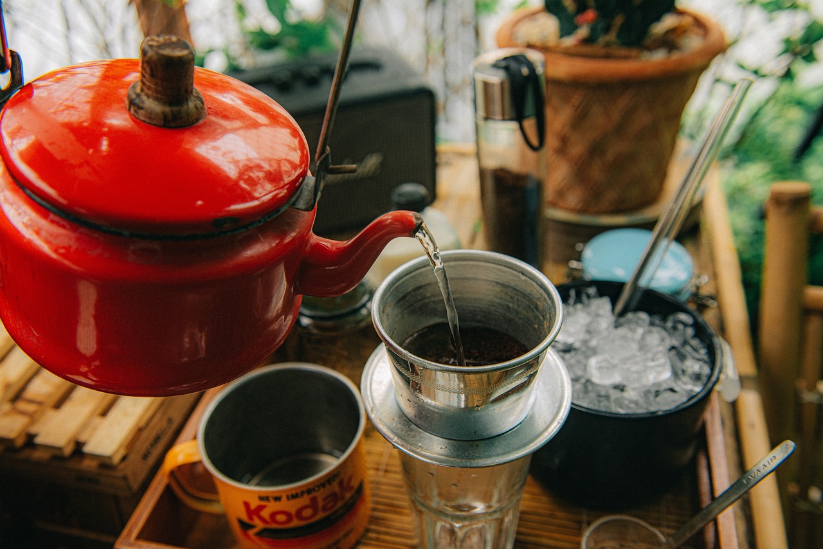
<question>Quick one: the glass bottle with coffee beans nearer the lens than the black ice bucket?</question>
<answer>No</answer>
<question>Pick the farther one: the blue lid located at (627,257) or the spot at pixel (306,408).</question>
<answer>The blue lid located at (627,257)</answer>
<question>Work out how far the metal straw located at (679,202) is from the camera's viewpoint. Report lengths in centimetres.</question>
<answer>55.2 centimeters</answer>
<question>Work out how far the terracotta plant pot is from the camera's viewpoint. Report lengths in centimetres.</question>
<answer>73.6 centimeters</answer>
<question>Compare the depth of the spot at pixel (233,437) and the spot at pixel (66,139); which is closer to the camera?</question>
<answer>The spot at pixel (66,139)</answer>
